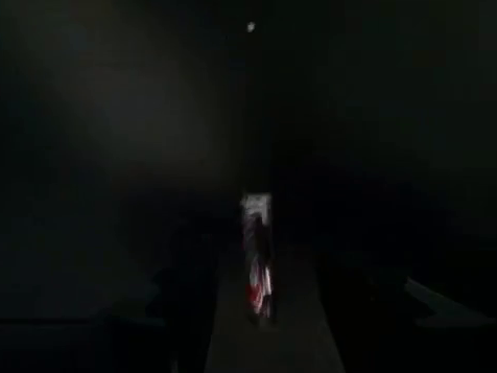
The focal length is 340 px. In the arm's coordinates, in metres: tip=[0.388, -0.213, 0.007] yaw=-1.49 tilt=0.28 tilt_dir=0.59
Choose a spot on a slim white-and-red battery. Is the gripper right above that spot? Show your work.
Slim white-and-red battery: pixel (256, 256)
Spot straight below the gripper: (265, 242)
Offset right in the picture ≈ -0.003 m
Offset up in the picture ≈ -0.005 m
Picture right, in the arm's axes = (cos(yaw), sin(yaw)) = (cos(-1.49), sin(-1.49)) = (0.081, -0.997)
Picture up, in the arm's axes = (-sin(yaw), cos(yaw)) = (0.997, 0.081)
Move = offset right · picture right + offset up · picture up = -0.003 · (0.081, -0.997) + (-0.005) · (0.997, 0.081) = (-0.005, 0.003) m
Goal = tip + move = (0.388, -0.213) + (-0.005, 0.003) = (0.383, -0.210) m
Length of the move = √((-0.005)² + 0.003²) = 0.006 m
Lined up (within 0.02 m)? 0.006 < 0.02, so yes
